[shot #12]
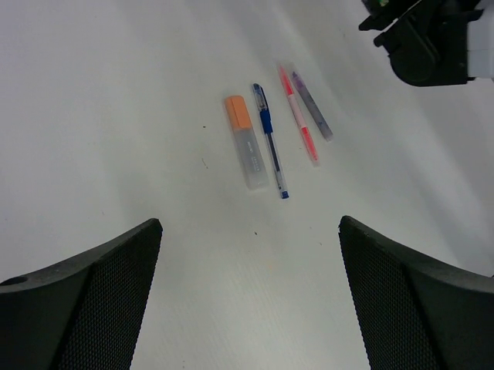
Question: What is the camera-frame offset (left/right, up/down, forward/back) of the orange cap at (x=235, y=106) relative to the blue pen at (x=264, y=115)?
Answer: Left by 1.4 in; up by 0.2 in; back by 0.8 in

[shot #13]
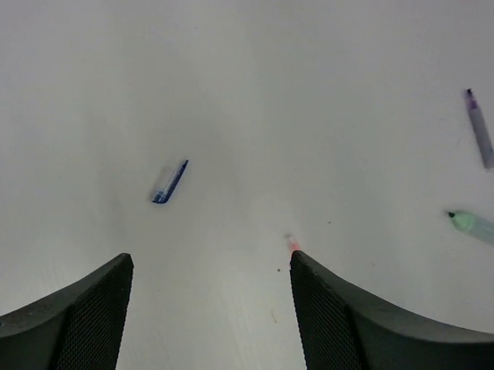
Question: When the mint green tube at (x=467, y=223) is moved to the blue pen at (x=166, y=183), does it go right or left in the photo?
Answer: Left

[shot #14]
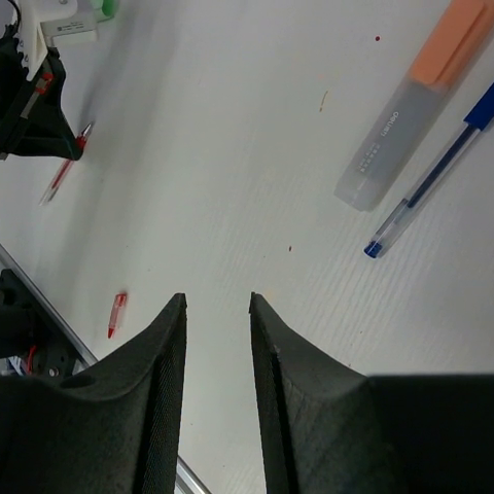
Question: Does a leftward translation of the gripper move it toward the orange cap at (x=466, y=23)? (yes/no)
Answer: No

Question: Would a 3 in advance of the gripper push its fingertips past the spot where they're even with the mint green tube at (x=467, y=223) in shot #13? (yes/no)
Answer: No

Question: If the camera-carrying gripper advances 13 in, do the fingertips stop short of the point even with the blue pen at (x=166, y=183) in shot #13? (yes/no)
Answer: No

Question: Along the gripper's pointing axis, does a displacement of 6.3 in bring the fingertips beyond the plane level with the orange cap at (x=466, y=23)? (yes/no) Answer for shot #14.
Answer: Yes

